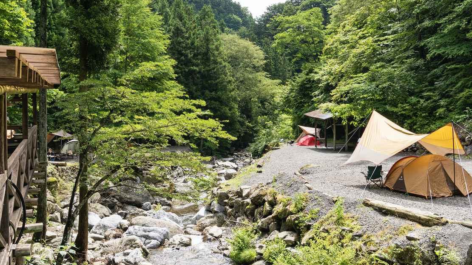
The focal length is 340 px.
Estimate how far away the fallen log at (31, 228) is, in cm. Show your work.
Endpoints: (17, 229), (43, 226)
True size ≈ 43.7 cm
Size in the image = √((43 - 17)² + (229 - 226)²) = 26 px
Depth = focal length · true size / size in the image = 340 · 43.7 / 26 = 571.5 cm
